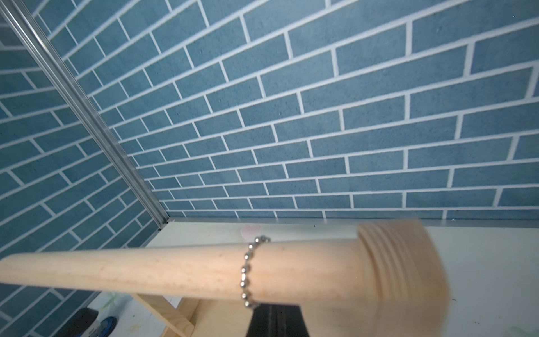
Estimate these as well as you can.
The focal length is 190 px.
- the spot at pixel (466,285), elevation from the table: 0.00 meters
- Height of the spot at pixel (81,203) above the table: 0.17 meters
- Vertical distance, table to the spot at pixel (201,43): 0.37 meters
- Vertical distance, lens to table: 0.30 meters
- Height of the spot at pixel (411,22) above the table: 0.30 meters
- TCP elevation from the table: 0.21 meters
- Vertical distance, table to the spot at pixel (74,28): 0.49 meters
